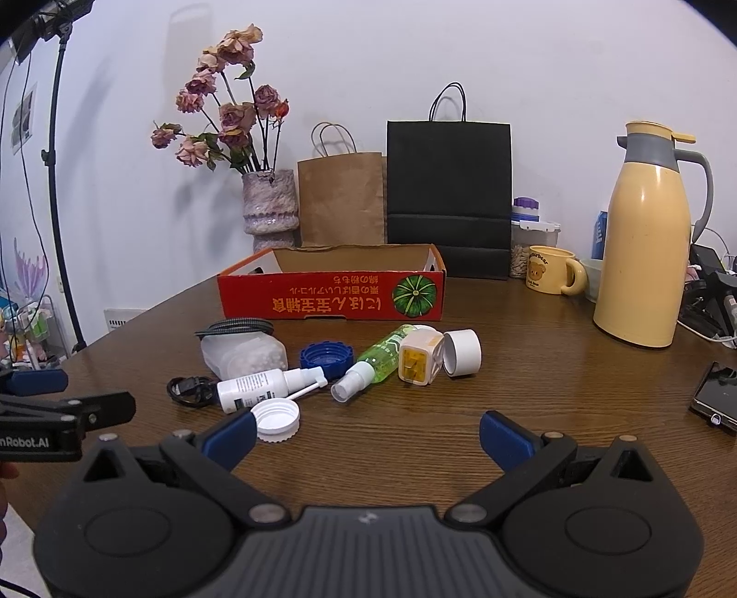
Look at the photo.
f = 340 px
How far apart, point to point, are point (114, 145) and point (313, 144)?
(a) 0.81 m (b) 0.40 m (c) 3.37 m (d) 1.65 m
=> a
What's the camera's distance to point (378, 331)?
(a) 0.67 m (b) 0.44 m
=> b
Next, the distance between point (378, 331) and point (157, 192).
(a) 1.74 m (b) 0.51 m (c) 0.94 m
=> c
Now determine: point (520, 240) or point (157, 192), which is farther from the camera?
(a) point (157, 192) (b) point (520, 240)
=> a
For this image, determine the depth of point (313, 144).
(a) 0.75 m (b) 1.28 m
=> a
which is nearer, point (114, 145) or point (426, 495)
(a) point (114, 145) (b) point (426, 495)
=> b
